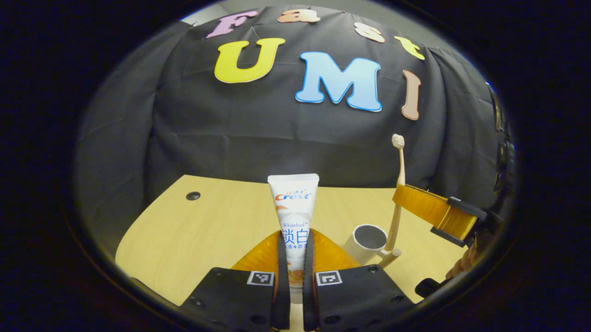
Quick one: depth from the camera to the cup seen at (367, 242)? 0.288 m
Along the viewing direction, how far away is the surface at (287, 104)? 0.626 m
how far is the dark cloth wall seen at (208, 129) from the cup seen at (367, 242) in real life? 0.840 m
